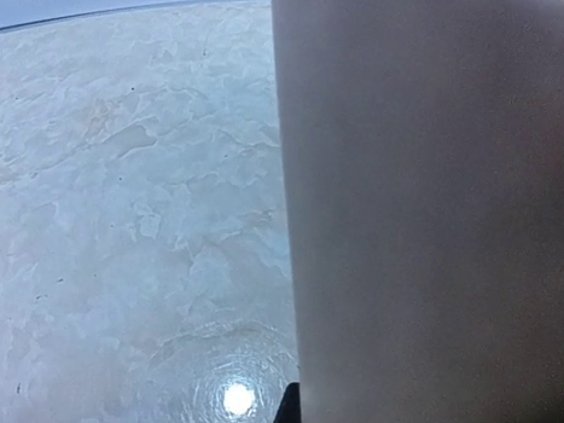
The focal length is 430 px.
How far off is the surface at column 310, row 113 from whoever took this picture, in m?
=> Close to 0.293 metres.
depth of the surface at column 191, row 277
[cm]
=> Depth: 24.6 centimetres.
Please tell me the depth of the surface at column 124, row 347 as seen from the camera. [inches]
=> Its depth is about 8.7 inches.
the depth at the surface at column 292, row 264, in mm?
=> Roughly 251 millimetres from the viewpoint.
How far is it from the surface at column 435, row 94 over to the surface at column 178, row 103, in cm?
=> It's about 19.5 centimetres.
